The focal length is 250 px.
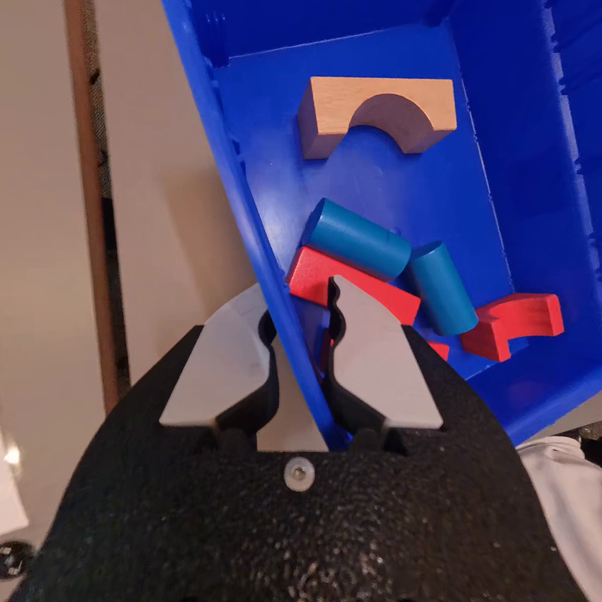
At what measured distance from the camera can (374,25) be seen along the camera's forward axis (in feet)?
0.52

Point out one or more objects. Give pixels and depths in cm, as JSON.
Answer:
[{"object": "red arch", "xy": [514, 322], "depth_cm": 18.1}, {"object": "brown edge strip", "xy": [91, 195], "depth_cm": 21.2}, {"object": "plain wooden arch block", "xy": [329, 107], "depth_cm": 13.0}, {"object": "red flat block", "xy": [309, 273], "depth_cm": 15.0}, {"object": "blue bin", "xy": [368, 182], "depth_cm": 16.7}]

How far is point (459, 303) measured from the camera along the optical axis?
16.1 centimetres

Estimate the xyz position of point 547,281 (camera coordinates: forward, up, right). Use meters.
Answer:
(0.183, 0.014, 0.179)

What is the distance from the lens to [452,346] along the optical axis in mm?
196

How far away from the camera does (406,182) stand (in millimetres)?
173

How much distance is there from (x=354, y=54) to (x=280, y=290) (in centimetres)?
17.6

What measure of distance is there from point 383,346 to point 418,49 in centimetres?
20.7

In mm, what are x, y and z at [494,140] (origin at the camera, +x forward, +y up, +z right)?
(176, 112, 136)

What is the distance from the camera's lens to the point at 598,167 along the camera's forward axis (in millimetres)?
142

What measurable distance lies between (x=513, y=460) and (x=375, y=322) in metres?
0.05

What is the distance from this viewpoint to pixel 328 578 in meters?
0.04

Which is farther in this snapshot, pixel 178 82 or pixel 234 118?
pixel 178 82

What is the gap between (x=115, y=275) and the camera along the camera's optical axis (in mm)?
242

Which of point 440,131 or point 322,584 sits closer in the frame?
point 322,584

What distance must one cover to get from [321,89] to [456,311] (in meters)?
0.15

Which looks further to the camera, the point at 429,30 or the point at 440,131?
the point at 429,30

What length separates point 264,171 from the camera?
0.15 m
